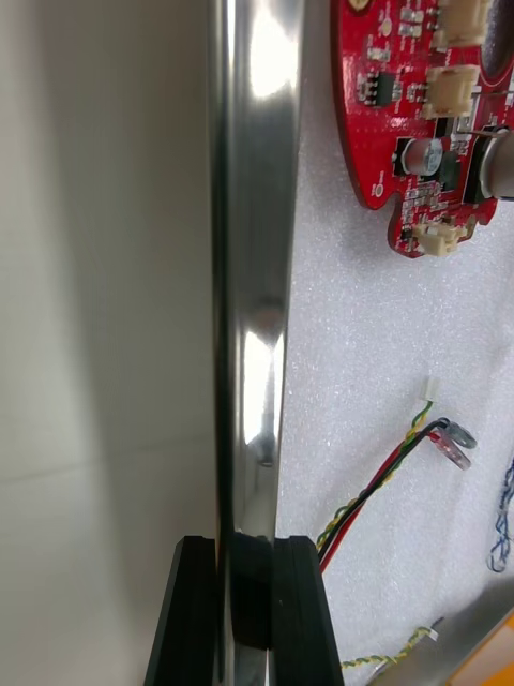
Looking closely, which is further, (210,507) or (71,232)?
(210,507)

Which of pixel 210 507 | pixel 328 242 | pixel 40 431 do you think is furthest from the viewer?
pixel 210 507

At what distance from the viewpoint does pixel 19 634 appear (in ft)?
0.453

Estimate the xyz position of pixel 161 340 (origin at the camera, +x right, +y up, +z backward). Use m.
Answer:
(-0.024, 0.001, -0.118)

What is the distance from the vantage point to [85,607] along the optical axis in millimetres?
146

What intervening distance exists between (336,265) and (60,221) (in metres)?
0.084

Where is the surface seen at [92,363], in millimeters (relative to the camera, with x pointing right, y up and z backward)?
(-41, -6, -112)

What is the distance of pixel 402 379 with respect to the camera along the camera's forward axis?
0.179 m

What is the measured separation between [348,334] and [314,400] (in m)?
0.027

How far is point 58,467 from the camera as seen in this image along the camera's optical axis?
0.393 ft

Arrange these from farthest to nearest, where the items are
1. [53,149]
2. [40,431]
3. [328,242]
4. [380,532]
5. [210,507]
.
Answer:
[380,532] → [210,507] → [328,242] → [40,431] → [53,149]

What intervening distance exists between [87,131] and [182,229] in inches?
1.19

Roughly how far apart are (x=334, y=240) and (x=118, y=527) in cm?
11.7

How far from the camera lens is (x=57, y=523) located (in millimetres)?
127

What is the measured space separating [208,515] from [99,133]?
0.418 ft

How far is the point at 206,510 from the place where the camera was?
15.4 centimetres

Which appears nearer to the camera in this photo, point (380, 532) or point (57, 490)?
point (57, 490)

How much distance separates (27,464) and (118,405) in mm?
29

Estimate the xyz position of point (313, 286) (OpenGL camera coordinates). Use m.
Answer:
(0.021, 0.018, -0.138)

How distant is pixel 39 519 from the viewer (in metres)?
0.124

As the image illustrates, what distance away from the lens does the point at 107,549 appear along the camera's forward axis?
14.0 centimetres

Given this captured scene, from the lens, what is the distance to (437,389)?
194mm
